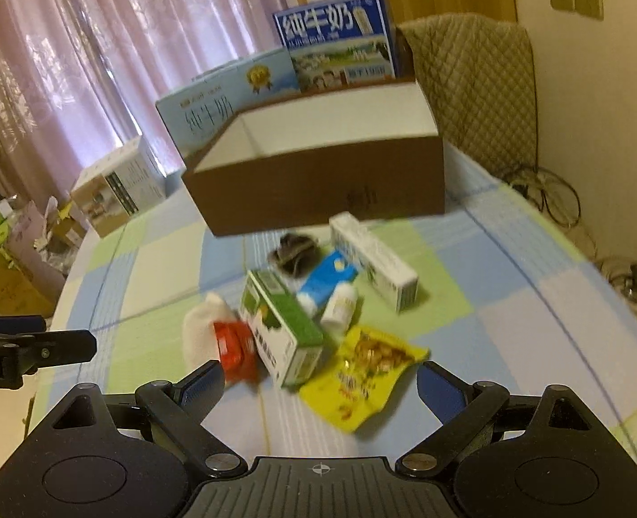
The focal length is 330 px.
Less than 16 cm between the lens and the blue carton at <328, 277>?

No

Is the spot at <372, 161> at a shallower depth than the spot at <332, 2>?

Yes

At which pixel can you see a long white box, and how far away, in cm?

<373, 262>, 33 cm

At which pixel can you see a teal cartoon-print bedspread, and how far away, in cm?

This photo doesn't show any teal cartoon-print bedspread.

